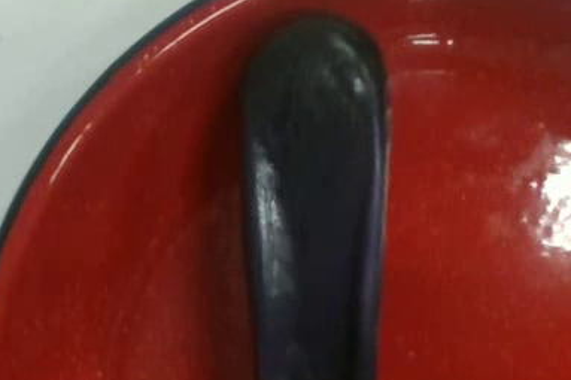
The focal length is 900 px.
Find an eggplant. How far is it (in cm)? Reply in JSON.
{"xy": [316, 234], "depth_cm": 22.7}
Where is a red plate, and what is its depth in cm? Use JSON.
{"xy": [128, 279], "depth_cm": 26.3}
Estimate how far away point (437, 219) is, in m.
0.26
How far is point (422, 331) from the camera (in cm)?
25.3
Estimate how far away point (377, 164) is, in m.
0.23
